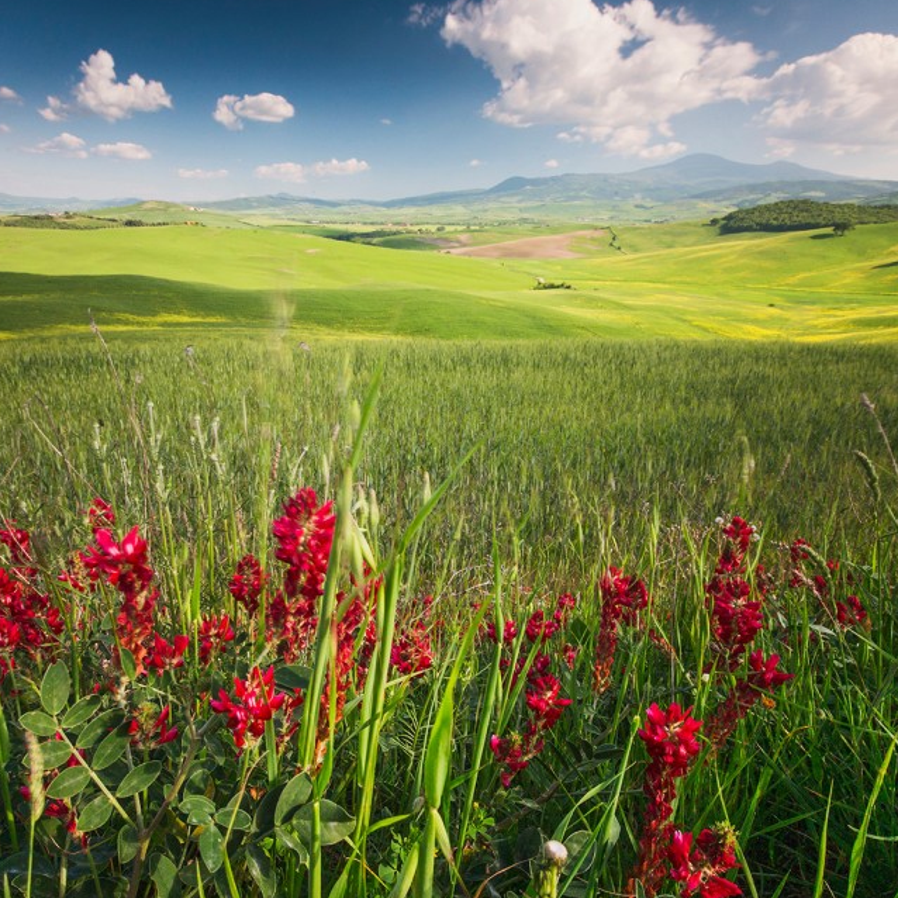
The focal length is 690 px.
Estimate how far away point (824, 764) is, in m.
0.51
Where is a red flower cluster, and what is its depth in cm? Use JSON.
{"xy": [662, 787], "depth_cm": 36.6}
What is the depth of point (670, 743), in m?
0.35
